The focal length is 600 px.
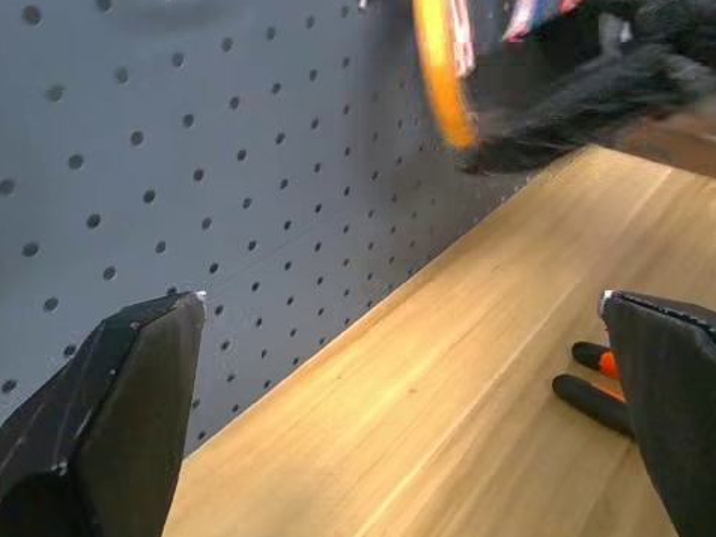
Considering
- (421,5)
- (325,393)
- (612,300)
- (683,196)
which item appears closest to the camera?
(612,300)

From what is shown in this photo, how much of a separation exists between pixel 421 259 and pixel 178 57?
259 mm

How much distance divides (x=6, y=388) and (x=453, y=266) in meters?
0.297

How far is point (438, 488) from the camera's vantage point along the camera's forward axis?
28.5 centimetres

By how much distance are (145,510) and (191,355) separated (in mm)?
29

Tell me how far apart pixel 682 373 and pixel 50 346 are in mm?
219

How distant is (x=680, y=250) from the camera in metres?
0.449

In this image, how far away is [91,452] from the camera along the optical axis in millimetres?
63

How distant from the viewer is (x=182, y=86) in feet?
0.758

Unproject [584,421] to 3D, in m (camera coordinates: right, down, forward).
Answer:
(0.124, 0.084, 0.324)

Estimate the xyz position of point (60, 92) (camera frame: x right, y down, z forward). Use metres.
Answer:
(-0.099, -0.059, 0.195)

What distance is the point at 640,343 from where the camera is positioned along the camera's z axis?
9.4cm

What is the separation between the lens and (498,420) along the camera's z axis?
1.050 ft

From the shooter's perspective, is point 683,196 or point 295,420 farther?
point 683,196

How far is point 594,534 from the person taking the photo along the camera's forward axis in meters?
0.267

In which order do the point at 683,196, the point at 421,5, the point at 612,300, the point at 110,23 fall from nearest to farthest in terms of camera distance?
the point at 612,300
the point at 110,23
the point at 421,5
the point at 683,196

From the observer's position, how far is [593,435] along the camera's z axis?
0.315 metres

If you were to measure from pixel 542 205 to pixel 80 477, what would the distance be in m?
0.486

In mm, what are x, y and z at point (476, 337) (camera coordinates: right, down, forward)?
(73, 43, 370)

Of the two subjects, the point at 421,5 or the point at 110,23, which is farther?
the point at 421,5

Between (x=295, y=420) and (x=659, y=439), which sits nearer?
(x=659, y=439)

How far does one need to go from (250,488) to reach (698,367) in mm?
244

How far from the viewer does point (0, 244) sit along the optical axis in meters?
0.198
